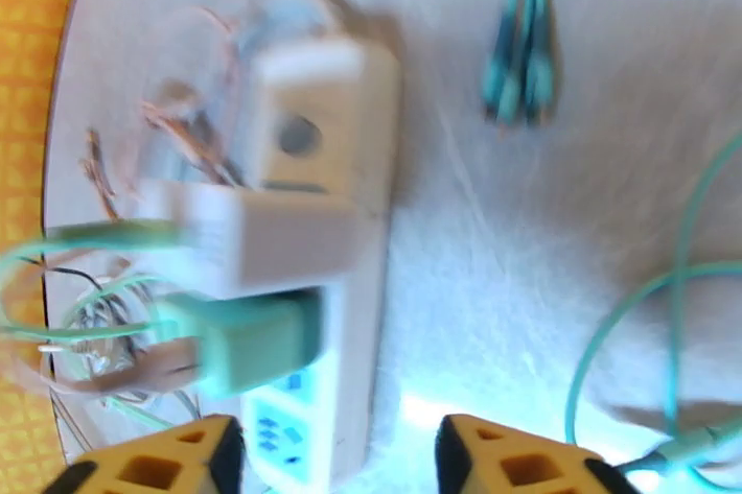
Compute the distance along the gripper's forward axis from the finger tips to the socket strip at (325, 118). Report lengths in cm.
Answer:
About 8.9 centimeters.
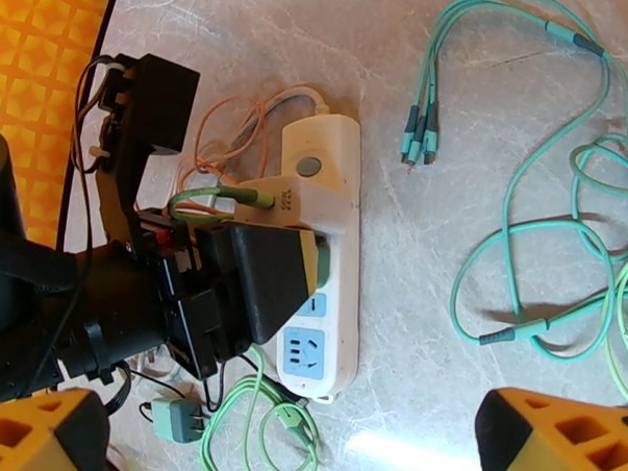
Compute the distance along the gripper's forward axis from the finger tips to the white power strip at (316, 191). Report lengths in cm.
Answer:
About 17.6 centimeters.
